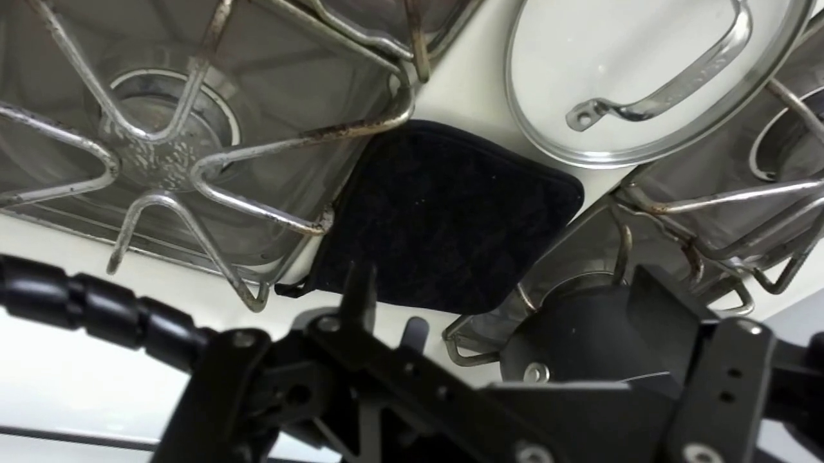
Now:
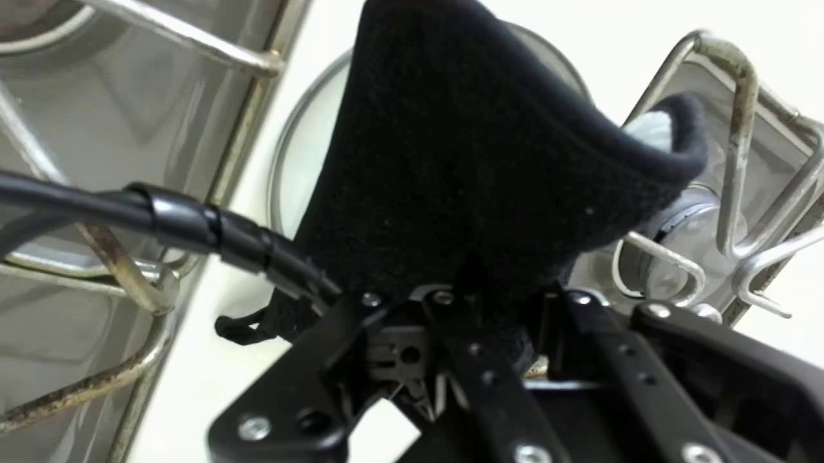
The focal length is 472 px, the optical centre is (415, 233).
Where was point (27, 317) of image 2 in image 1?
[303, 71]
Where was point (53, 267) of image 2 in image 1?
[347, 31]
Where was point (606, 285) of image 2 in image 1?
[740, 165]
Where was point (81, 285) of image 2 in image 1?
[360, 49]
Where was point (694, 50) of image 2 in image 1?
out of view
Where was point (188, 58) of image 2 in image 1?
out of view
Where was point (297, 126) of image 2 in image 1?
out of view
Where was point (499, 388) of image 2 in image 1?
on the gripper
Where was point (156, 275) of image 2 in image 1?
[412, 54]
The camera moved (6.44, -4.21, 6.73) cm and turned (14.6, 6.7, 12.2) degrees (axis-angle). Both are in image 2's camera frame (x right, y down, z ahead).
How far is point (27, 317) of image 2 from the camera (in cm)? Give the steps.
Same point in image 1: (303, 71)
Lens distortion: small
Corrected for the turn = (303, 71) rotated by (-14.6, -6.7, -12.2) degrees = (230, 225)
Disparity in x = 230 - 27 = 203 px
Pixels from centre = 230 - 415 = -185 px
Depth = (focal length * move right - pixels from centre * move ahead) / disparity = (472 * 6.44 - (-185) * 6.73) / 203 = (3039.68 - (-1245.05)) / 203 = 4284.73 / 203 = 21.1 cm
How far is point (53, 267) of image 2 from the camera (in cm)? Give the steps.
Same point in image 1: (347, 31)
Lens distortion: small
Corrected for the turn = (347, 31) rotated by (-14.6, -6.7, -12.2) degrees = (269, 181)
Disparity in x = 269 - 53 = 216 px
Pixels from centre = 269 - 415 = -146 px
Depth = (focal length * move right - pixels from centre * move ahead) / disparity = (472 * 6.44 - (-146) * 6.73) / 216 = (3039.68 - (-982.58)) / 216 = 4022.26 / 216 = 18.6 cm
